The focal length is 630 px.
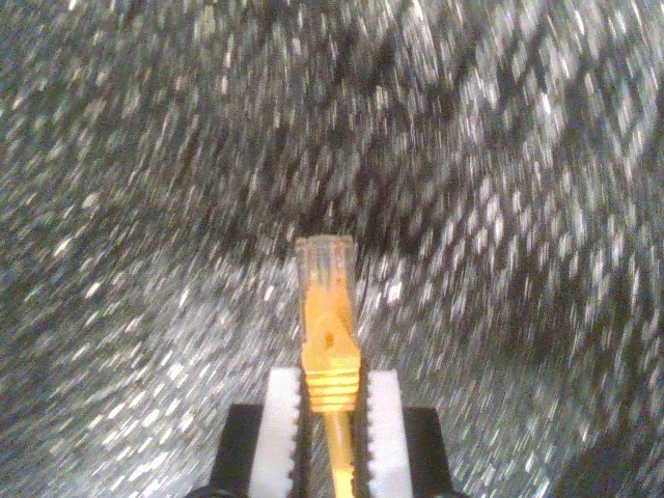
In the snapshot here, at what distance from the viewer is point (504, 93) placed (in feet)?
0.690

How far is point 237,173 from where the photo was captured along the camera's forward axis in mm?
210

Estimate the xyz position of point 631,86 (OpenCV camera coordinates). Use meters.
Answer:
(0.097, -0.054, 0.213)

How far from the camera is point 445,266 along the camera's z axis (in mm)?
230

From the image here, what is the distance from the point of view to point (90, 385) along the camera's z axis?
8.91 inches

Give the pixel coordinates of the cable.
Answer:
(330, 354)

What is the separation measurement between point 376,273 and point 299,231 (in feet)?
0.105

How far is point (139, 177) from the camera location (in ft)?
0.676

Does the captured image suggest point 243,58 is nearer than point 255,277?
Yes

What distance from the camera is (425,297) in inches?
9.18

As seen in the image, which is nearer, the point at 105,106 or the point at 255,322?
the point at 105,106

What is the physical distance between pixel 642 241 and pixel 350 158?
0.114 metres

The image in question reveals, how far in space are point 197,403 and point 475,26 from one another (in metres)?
0.163

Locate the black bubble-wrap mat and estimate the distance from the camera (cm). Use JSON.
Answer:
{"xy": [126, 156], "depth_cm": 20.3}

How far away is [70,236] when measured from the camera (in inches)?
8.23

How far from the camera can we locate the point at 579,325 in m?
0.245

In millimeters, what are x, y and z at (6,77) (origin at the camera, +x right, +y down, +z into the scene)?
(-100, -51, 190)

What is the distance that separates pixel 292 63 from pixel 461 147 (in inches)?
2.48

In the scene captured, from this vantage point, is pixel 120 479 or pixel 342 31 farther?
pixel 120 479
